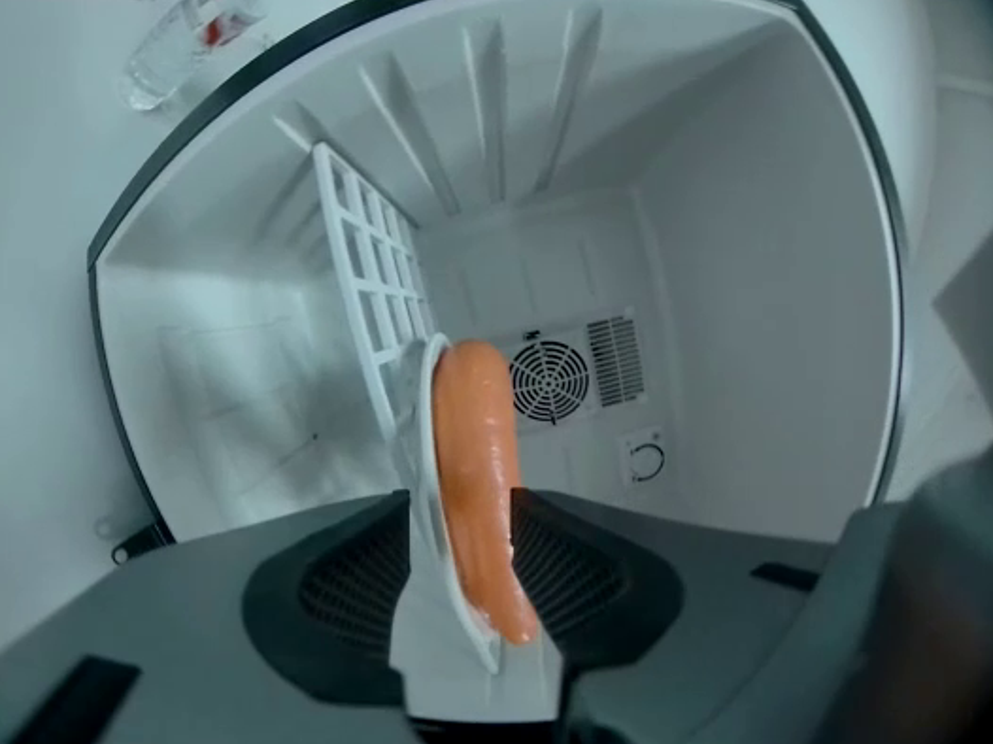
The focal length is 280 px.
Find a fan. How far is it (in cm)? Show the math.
Location: (550, 378)
Edge pixels: (550, 340), (550, 423)
Apparent size = 423 - 340 = 83 px
Physical size ~ 8.5 cm
Distance from the camera = focal length * physical size / apparent size = 280 * 8.5 / 83 = 28.7 cm
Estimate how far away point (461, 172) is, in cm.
17.3
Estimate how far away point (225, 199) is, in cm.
11.6
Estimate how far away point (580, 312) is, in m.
0.264
